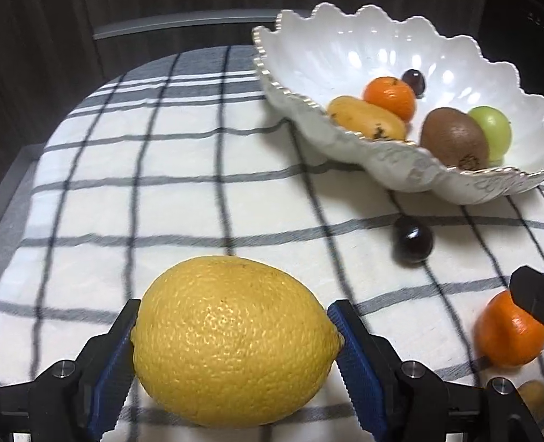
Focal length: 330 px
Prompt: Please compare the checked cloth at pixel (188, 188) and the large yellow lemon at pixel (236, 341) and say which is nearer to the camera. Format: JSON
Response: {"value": "large yellow lemon"}

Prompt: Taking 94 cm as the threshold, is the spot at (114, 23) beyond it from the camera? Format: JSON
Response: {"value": false}

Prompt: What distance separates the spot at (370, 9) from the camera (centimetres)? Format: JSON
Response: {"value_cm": 32.1}

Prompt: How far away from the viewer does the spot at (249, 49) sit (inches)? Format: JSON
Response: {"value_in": 15.1}

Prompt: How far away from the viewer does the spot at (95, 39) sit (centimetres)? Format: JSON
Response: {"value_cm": 64.7}

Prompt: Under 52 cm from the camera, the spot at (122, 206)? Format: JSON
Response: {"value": true}

